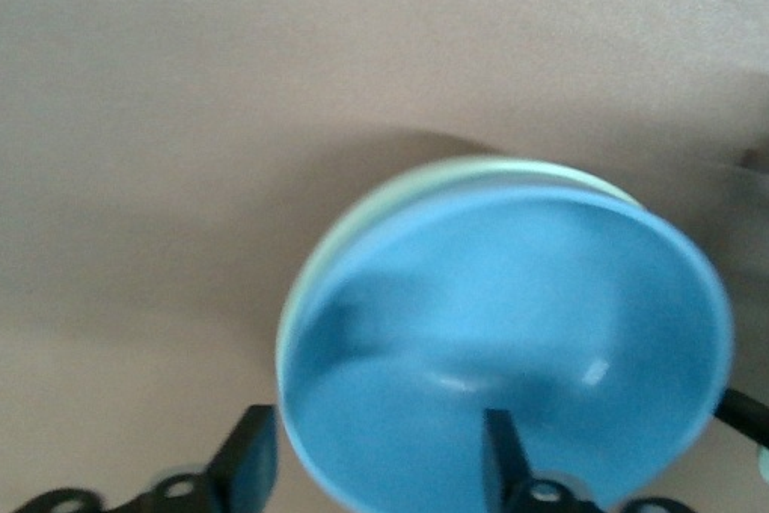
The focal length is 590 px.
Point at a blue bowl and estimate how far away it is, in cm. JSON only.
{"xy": [516, 285], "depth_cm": 22.8}
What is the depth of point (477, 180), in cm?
18.4
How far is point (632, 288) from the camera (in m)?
0.21
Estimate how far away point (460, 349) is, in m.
0.24
